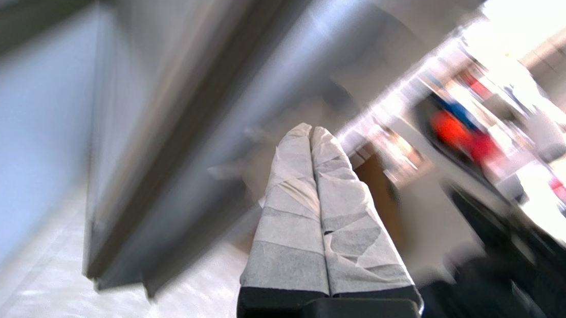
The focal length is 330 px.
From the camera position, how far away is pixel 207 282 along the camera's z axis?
3.977 ft

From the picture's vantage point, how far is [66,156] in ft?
2.39

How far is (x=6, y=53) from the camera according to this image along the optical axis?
0.42 meters

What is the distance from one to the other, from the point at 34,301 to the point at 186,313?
1.386 feet

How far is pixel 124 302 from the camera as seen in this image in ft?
3.39

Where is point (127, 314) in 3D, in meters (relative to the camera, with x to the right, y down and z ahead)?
(-0.472, 0.468, 1.019)

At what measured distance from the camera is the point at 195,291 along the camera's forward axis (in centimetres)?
117.2

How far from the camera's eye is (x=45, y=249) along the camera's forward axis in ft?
3.10

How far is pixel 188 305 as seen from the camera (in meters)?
1.13

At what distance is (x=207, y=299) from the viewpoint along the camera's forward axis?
118.1 centimetres

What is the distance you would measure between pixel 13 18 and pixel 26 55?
0.05 meters

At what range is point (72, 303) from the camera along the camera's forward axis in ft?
3.15

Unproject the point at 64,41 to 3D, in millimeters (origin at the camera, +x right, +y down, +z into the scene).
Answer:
(-342, -185, 520)

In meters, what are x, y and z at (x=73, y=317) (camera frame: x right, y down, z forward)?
(-0.588, 0.445, 0.946)
